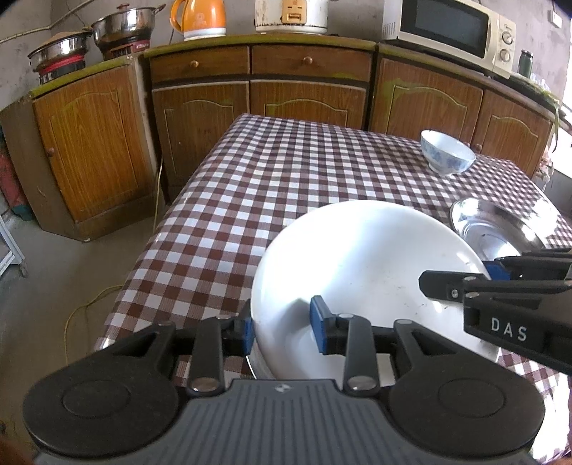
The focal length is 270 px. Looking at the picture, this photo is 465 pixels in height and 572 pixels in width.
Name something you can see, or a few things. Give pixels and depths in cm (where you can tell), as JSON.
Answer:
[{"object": "orange kettle", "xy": [198, 18]}, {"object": "checked table", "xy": [271, 172], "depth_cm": 43.4}, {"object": "microwave", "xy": [450, 32]}, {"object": "large white bowl", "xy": [357, 264], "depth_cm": 17.9}]

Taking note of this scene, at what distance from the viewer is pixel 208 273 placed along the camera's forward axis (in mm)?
269

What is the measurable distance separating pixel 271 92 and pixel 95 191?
0.745 meters

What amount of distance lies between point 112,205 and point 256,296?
3.432 ft

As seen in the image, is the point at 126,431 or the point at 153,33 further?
the point at 153,33

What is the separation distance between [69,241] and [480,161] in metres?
1.573

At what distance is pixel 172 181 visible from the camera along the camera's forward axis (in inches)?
39.81

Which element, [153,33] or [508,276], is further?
[153,33]

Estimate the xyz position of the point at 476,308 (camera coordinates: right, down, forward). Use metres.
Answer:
(0.087, 0.030, 0.096)

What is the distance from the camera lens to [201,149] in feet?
2.956

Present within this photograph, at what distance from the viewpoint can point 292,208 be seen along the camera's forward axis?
14.41 inches

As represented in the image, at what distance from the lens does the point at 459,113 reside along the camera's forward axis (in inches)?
25.69

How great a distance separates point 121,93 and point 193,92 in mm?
269

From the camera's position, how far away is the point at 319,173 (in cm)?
44.0

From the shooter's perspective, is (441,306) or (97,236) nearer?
(441,306)

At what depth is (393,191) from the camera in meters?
0.413

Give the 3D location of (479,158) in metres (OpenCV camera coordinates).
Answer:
(0.565, -0.244, 0.590)

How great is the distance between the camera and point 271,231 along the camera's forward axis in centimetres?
32.9
